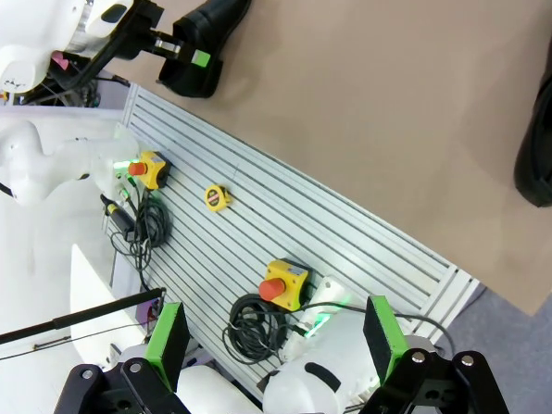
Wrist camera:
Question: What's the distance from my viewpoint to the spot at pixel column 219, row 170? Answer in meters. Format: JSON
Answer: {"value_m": 0.777}

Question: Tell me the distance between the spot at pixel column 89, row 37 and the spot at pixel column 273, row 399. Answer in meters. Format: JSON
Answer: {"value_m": 0.531}

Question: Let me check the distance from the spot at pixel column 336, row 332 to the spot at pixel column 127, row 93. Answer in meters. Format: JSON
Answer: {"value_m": 2.449}

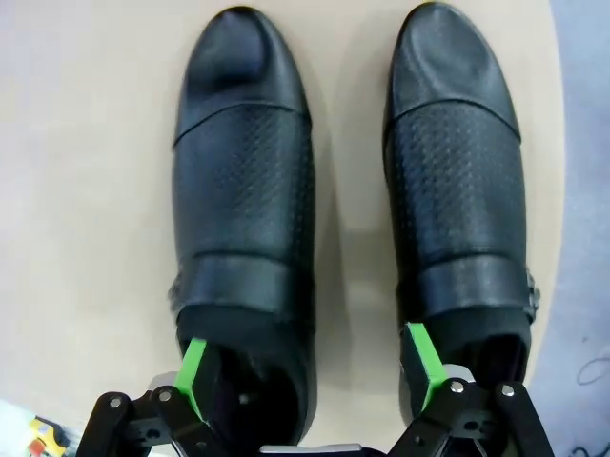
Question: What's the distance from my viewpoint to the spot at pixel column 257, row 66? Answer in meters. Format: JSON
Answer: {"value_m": 0.171}

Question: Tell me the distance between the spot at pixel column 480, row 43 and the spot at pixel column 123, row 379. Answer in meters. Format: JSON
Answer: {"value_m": 0.401}

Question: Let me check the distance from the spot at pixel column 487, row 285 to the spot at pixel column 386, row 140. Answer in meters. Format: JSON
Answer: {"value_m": 0.095}

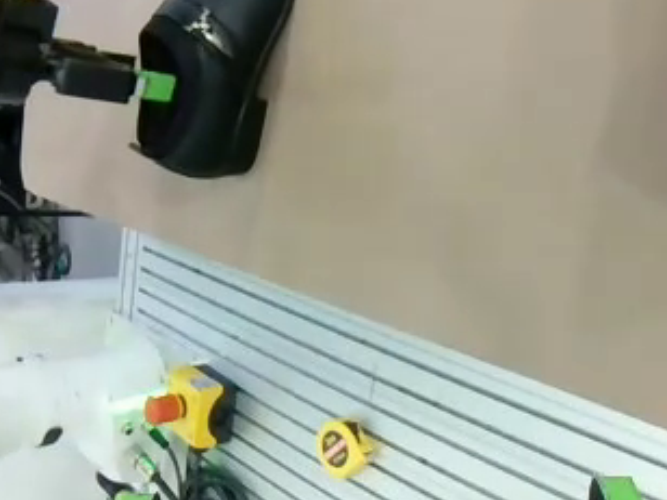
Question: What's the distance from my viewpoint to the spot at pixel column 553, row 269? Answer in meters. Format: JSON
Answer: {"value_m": 0.477}

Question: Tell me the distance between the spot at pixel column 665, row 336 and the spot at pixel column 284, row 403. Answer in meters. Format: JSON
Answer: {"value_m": 0.538}

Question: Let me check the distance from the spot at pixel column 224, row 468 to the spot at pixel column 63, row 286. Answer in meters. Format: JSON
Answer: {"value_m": 1.521}

